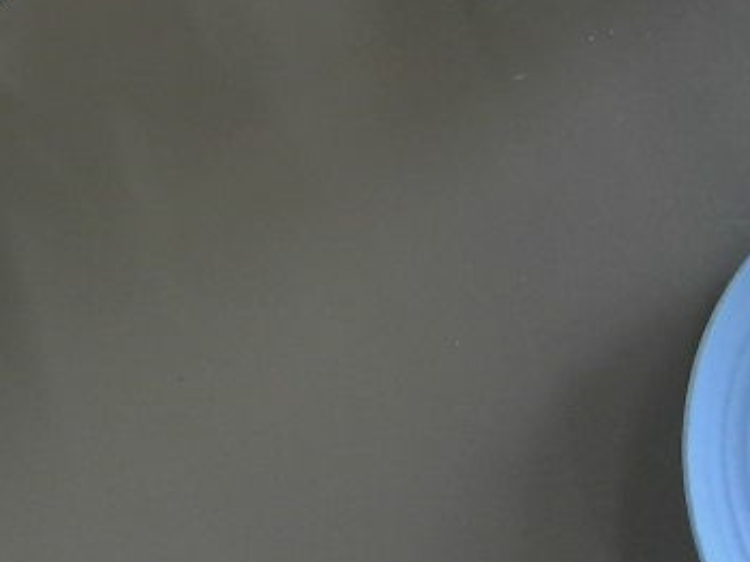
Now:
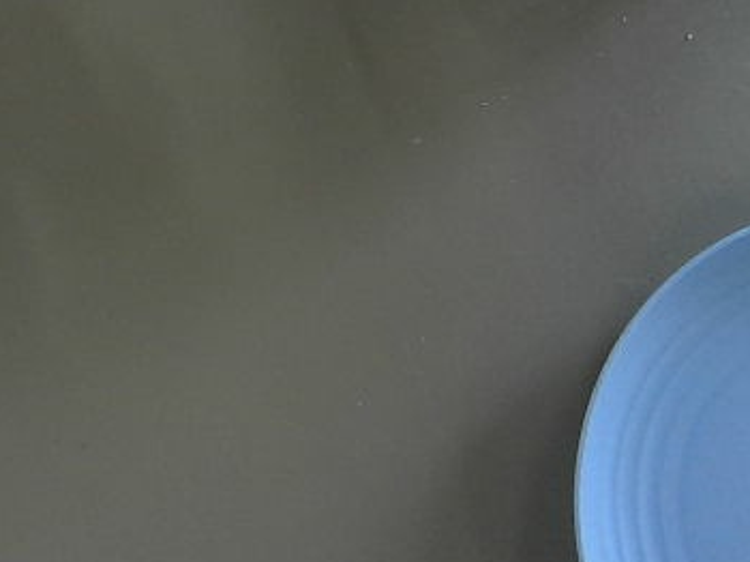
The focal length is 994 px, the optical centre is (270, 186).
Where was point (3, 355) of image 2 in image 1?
[101, 287]
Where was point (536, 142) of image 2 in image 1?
[645, 78]
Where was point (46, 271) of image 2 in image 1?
[143, 206]
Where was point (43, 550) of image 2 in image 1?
[141, 478]
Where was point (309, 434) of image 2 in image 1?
[405, 372]
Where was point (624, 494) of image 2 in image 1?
[733, 439]
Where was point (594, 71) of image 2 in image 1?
[708, 5]
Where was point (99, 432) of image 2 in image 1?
[195, 365]
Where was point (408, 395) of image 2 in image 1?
[507, 335]
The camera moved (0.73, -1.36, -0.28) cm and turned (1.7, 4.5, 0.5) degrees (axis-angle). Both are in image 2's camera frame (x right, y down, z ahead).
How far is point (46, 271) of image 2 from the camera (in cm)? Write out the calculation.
Match in image 1: (143, 206)
Lens distortion: small
With the camera's turn undone = (143, 206) rotated by (-1.7, -4.5, -0.5) degrees = (63, 237)
Shift in y = 237 − 271 = -34 px
Pixels from centre = 237 − 186 = 51 px
Depth = (focal length × move down − pixels from centre × move ahead) / shift = (994 × (-1.36) − 51 × (-0.28)) / (-34) = (-1351.84 − (-14.28)) / (-34) = -1337.56 / (-34) = 39.3 cm
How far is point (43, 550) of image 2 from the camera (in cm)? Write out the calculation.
Match in image 1: (141, 478)
Lens distortion: small
With the camera's turn undone = (141, 478) rotated by (-1.7, -4.5, -0.5) degrees = (62, 516)
Shift in y = 516 − 550 = -34 px
Pixels from centre = 516 − 186 = 330 px
Depth = (focal length × move down − pixels from centre × move ahead) / shift = (994 × (-1.36) − 330 × (-0.28)) / (-34) = (-1351.84 − (-92.4)) / (-34) = -1259.44 / (-34) = 37.0 cm
